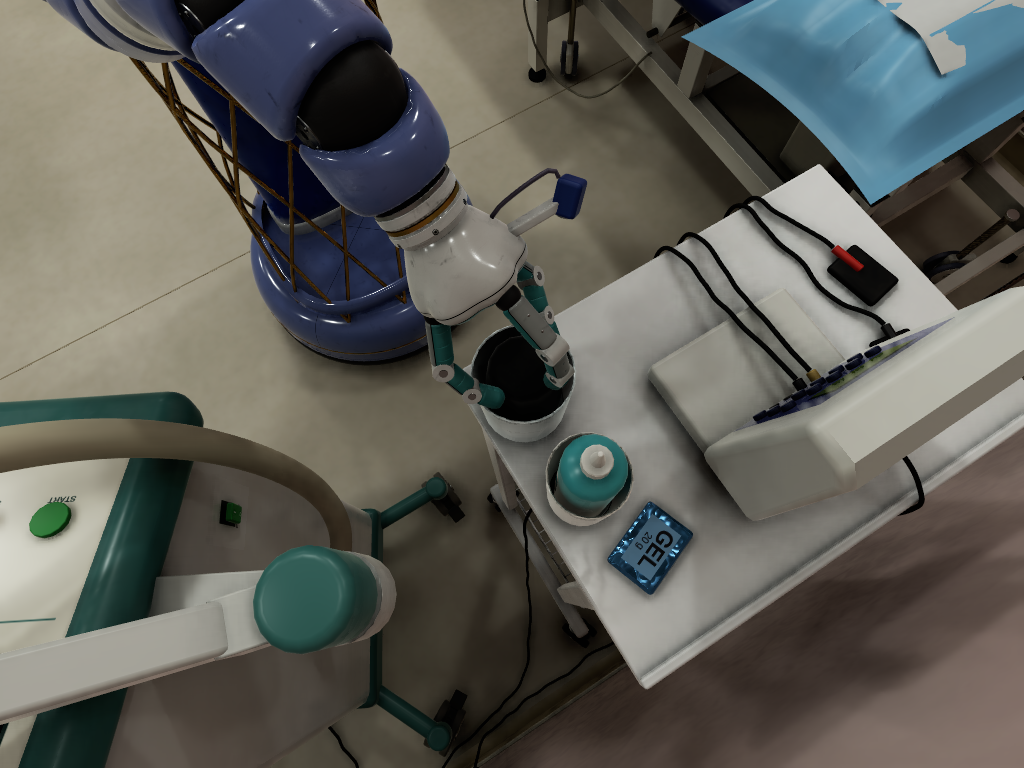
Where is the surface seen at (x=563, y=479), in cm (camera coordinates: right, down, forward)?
(3.9, 7.2, 46.3)

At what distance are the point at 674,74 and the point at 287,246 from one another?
1.029m

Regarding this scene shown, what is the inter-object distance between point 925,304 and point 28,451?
0.788 meters

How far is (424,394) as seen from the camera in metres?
1.566

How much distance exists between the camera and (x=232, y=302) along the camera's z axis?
1.664 meters

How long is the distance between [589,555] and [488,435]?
0.149 m

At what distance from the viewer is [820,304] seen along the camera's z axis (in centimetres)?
64.5

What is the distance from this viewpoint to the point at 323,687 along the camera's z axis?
0.923 metres

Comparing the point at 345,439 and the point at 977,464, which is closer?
the point at 977,464

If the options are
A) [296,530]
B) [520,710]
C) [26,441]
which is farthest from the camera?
[520,710]

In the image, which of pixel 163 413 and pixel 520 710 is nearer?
pixel 163 413

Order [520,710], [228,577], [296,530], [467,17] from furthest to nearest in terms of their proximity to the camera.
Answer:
[467,17] > [520,710] > [296,530] > [228,577]

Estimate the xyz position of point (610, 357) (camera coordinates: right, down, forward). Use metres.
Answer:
(0.101, -0.027, 0.633)

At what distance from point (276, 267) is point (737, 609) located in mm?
1214

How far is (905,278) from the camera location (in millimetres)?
652

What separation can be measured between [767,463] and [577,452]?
13.8cm

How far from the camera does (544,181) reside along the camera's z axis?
5.778 feet

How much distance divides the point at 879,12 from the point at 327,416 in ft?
4.380

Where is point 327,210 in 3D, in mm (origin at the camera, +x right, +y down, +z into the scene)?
(-437, -411, 1466)

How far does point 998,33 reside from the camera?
0.828 m

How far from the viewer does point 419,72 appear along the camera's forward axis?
1.900 metres

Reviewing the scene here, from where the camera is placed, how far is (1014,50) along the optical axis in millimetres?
830

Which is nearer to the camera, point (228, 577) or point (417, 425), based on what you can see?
point (228, 577)
